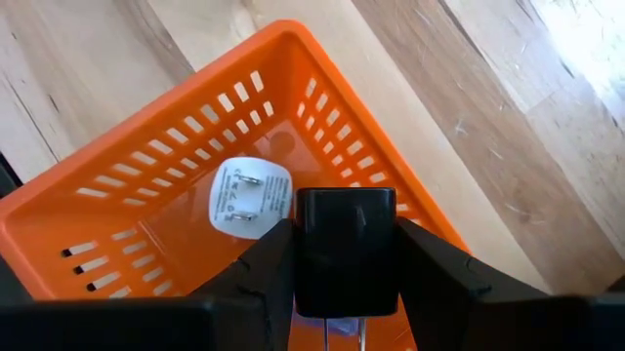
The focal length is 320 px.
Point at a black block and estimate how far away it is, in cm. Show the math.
Pixel: (347, 234)
Endpoints: (344, 188), (346, 317)
Span in pixels = √((346 - 344)² + (317 - 188)²) = 129 px
Real span ≈ 3.9 cm
Depth = focal length × real span / span in pixels = 320 × 3.9 / 129 = 9.7 cm
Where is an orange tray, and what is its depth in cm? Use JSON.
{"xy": [146, 210], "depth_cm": 14.7}
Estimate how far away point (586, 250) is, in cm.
17.1
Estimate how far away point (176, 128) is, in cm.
11.1
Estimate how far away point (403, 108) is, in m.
0.168
